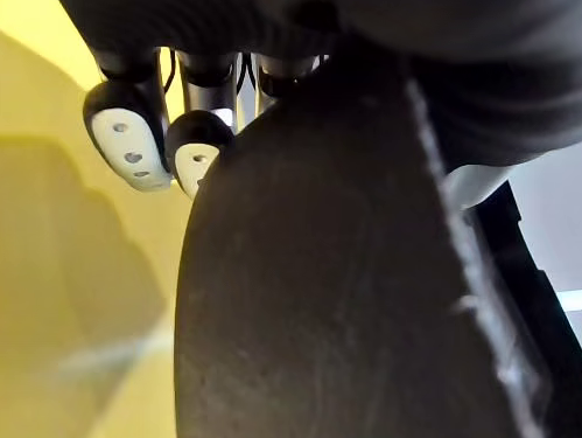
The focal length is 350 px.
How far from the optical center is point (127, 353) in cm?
10.3

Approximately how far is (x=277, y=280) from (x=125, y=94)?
0.078m

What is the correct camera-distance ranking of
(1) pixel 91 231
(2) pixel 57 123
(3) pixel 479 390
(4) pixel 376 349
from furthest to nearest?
1. (2) pixel 57 123
2. (1) pixel 91 231
3. (4) pixel 376 349
4. (3) pixel 479 390

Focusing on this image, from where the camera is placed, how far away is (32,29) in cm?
13.1

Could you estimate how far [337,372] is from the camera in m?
0.068

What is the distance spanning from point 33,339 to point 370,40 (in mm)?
94

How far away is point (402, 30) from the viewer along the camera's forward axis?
67 millimetres

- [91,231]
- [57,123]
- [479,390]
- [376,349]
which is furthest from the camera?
[57,123]

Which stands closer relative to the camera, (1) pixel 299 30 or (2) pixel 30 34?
(1) pixel 299 30

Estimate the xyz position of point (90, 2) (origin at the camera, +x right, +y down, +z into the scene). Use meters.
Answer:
(-0.037, -0.040, 0.064)

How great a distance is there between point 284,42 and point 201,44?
2.0 cm

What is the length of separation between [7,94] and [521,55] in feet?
0.487

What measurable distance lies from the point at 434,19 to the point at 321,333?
61mm

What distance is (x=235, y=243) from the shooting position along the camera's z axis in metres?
0.050

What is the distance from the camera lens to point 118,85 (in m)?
0.094

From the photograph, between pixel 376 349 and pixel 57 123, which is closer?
pixel 376 349

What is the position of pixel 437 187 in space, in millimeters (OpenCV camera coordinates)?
(17, -4, 41)

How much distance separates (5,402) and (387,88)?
0.096m

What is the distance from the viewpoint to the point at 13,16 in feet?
0.407

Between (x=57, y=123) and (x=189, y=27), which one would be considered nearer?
(x=189, y=27)

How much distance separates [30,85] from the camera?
126 millimetres

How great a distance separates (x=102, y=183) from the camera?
110 mm

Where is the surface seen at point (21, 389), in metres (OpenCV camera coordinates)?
(-0.058, 0.036, 0.075)
